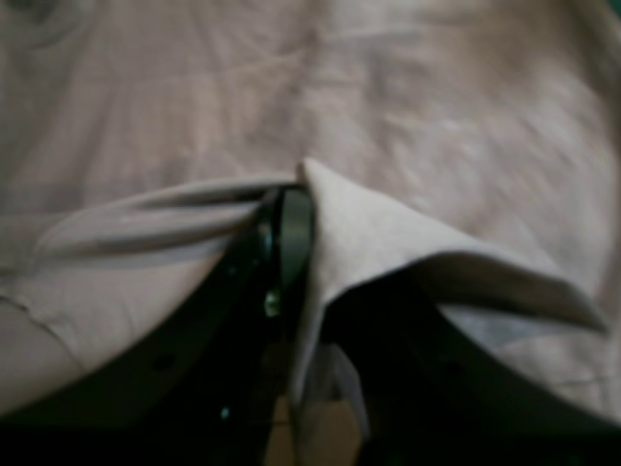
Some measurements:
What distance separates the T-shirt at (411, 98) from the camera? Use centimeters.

approx. 14.0 cm

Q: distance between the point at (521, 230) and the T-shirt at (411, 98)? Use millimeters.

approx. 64 mm

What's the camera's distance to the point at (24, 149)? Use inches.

approx. 6.9 in

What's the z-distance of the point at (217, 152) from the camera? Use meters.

approx. 0.154 m

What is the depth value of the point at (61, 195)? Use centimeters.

approx. 16.6 cm

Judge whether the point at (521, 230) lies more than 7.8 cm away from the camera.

yes

